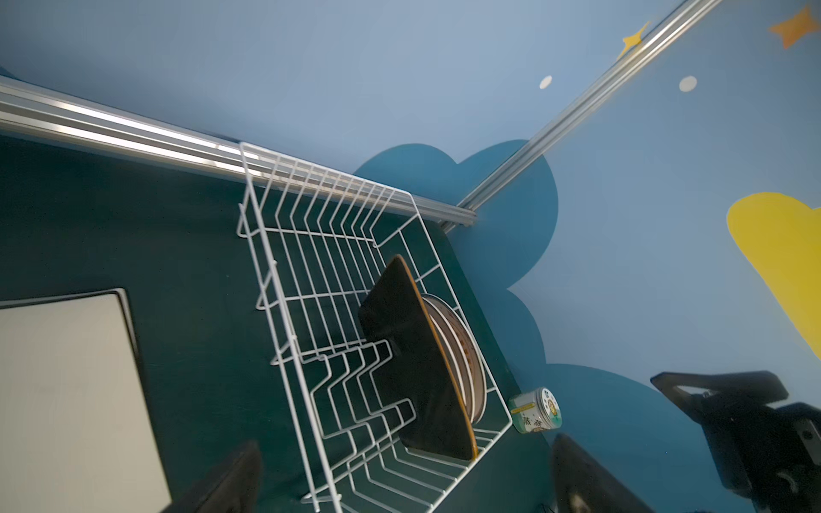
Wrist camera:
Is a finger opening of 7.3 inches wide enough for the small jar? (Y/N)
Y

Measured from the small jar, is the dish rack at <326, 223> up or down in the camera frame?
up

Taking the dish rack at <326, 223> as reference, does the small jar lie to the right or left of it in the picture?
right

